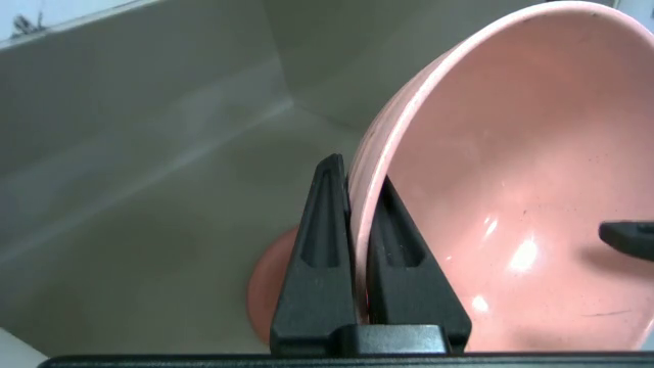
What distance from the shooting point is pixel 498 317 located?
0.167 m

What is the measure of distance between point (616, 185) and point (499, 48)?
0.091 meters

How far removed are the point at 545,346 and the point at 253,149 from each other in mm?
465

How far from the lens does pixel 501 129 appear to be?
0.522 feet

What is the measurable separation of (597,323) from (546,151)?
8.2 centimetres

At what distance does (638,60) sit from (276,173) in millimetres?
438

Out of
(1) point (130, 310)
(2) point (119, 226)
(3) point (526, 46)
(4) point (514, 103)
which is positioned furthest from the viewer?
(2) point (119, 226)

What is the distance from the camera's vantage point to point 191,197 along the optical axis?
1.634 feet

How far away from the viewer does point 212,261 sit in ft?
1.358

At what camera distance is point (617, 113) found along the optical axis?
0.142m

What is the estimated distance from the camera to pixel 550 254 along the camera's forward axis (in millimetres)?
168

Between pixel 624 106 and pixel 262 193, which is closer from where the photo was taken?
pixel 624 106

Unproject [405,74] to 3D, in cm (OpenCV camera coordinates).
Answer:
(9.9, -14.9, 42.2)

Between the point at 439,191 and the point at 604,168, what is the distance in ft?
0.244

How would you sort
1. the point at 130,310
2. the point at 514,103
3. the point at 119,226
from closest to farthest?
1. the point at 514,103
2. the point at 130,310
3. the point at 119,226

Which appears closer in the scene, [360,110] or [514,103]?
[514,103]

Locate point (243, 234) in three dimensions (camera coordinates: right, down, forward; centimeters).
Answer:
(-10.8, 5.5, 44.1)

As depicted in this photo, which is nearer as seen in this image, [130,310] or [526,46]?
[526,46]

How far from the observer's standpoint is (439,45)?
368 mm

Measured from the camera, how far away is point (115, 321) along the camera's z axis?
1.180 feet

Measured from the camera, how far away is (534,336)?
0.160m

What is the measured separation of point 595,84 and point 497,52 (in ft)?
0.157

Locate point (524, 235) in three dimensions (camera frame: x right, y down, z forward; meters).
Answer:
(0.102, 0.022, 0.172)
